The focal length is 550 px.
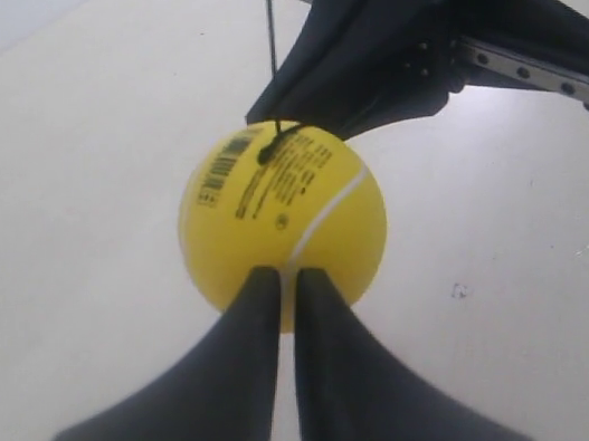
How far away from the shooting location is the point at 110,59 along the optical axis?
0.570 meters

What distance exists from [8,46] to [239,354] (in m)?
0.649

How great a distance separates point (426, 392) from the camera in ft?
0.222

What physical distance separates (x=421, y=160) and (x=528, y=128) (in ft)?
0.297

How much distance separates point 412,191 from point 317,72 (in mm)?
243

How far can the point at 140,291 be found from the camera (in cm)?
35.0

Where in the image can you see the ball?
(283,218)

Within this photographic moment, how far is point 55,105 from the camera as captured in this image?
0.515 m

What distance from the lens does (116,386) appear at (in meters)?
0.306

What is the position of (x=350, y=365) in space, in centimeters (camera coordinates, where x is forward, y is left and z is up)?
(7.6, -0.8, -1.9)

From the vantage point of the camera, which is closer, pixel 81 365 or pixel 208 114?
pixel 81 365

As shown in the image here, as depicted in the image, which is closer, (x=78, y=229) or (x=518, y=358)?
(x=518, y=358)

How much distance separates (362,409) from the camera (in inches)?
2.49

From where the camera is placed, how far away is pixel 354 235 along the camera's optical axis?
0.439ft

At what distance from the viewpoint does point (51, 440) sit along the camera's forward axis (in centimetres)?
28.9

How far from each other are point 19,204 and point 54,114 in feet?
0.397

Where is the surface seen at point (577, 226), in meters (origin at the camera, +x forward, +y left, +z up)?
(0.354, -0.180, -0.003)
